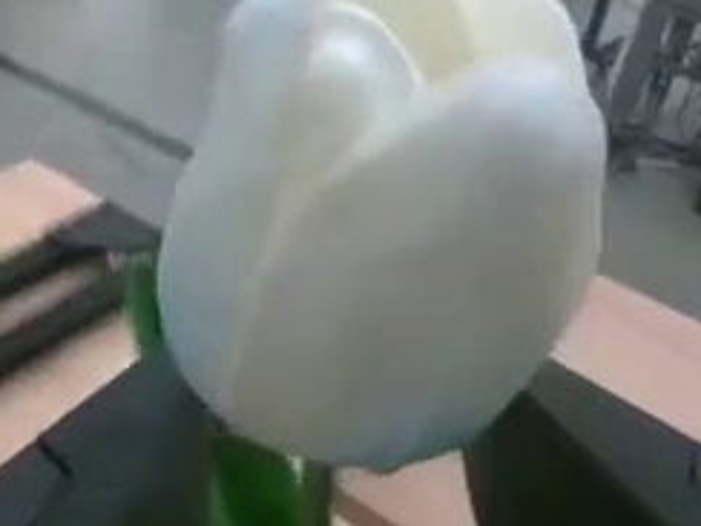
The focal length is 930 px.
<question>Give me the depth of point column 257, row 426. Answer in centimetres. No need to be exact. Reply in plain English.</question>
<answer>Point column 257, row 426 sits about 8 centimetres away.</answer>
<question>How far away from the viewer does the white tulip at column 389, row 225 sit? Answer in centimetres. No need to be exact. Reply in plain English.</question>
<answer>It's 7 centimetres away.</answer>
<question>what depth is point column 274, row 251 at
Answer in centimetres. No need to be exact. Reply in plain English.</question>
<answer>Depth: 7 centimetres.</answer>
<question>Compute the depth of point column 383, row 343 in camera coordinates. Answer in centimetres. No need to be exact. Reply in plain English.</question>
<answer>Depth: 8 centimetres.</answer>
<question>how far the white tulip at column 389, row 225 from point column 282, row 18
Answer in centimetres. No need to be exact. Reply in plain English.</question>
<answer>My estimate is 2 centimetres.</answer>
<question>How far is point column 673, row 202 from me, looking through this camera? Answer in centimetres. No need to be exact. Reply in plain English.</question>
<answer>Point column 673, row 202 sits about 283 centimetres away.</answer>
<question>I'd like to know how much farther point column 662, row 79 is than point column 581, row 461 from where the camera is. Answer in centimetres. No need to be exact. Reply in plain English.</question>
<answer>Point column 662, row 79 is 304 centimetres farther back.</answer>
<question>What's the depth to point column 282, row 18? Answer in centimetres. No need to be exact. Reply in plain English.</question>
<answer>7 centimetres.</answer>
